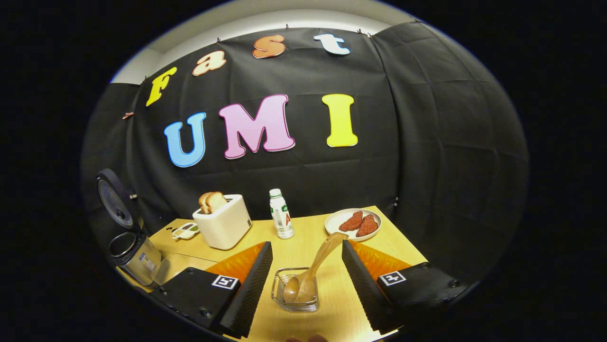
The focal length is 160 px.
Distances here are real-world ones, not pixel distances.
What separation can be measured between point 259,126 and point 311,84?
346mm

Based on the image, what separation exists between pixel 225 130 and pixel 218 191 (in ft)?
1.150

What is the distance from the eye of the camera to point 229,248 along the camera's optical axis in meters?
0.443

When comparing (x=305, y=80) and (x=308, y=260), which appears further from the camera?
(x=305, y=80)

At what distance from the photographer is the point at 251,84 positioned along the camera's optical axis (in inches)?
23.48

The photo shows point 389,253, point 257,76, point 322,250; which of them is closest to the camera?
point 322,250

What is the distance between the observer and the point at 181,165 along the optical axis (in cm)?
64.4

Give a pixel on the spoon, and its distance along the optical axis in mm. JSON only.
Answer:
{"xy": [308, 275], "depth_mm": 213}

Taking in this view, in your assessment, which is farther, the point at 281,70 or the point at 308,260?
the point at 281,70

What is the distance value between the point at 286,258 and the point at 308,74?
0.879 meters

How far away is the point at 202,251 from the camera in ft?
1.355

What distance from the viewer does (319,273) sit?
30.9 centimetres

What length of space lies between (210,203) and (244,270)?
1.518 feet

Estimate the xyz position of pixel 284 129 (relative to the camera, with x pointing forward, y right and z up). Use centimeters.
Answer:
(66.7, -9.0, 22.8)

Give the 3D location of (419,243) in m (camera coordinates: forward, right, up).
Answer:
(0.641, 0.701, -0.480)

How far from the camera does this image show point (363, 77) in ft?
2.066

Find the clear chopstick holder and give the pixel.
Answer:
(295,297)

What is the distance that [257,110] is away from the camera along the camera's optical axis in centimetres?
63.5

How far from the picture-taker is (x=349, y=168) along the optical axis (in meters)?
0.733
